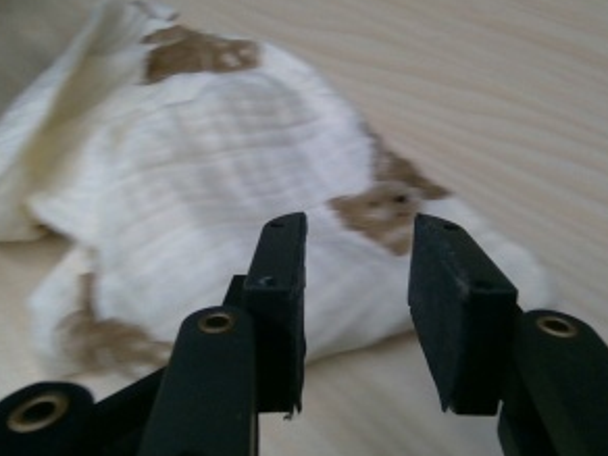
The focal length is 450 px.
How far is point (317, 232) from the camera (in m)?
0.183
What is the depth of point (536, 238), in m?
0.170
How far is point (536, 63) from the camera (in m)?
0.219
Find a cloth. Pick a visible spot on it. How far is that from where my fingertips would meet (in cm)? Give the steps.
Where the fingertips would meet: pixel (349, 242), depth ≈ 11.2 cm
Cloth: pixel (180, 136), depth ≈ 17.9 cm
Ahead = object depth - fingertip depth = 17.9 - 11.2 = 6.7 cm
Right of the fingertips ≈ -6.2 cm
Down from the fingertips ≈ -3.8 cm
Distance = √(ahead² + right² + down²) = √(6.7² + (-6.2)² + (-3.8)²) = 9.9 cm
